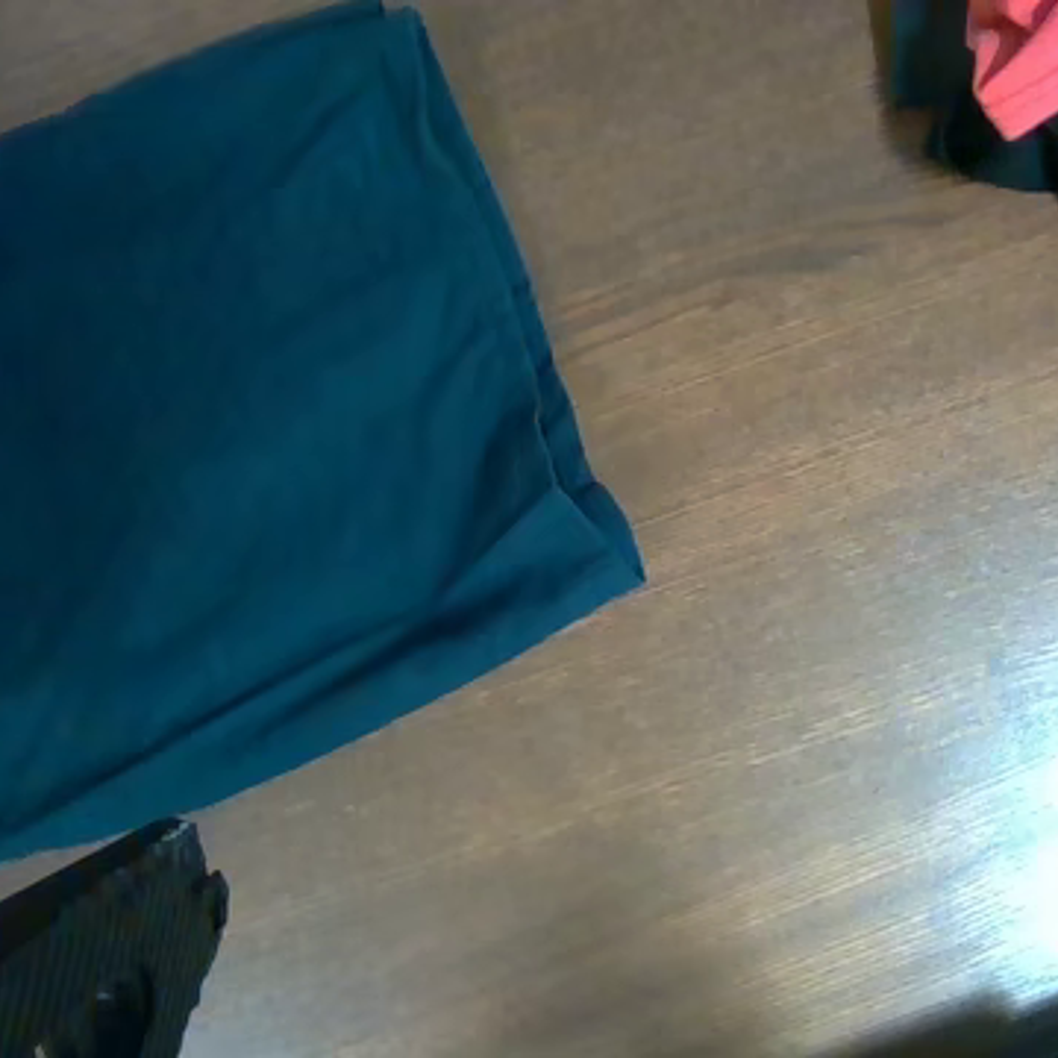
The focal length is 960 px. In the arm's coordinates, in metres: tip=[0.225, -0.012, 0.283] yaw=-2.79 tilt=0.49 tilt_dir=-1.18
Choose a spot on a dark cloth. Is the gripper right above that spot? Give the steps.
Dark cloth: pixel (168, 501)
Spot straight below the gripper: (669, 657)
Gap right in the image ~ -0.205 m
Gap up in the image ~ 0.061 m
Image right, in the arm's axes = (cos(yaw), sin(yaw)) = (cos(-2.79), sin(-2.79)) = (-0.939, -0.344)
Image up, in the arm's axes = (-sin(yaw), cos(yaw)) = (0.344, -0.939)
Move = gap right * image right + gap up * image up = -0.205 * (-0.939, -0.344) + 0.061 * (0.344, -0.939) = (0.213, 0.013) m
Goal = tip + move = (0.225, -0.012) + (0.213, 0.013) = (0.438, 0.001) m
Distance to move = sqrt(0.213**2 + 0.013**2) = 0.213 m
Lined up (within 0.02 m)? 0.213 >= 0.02, so no
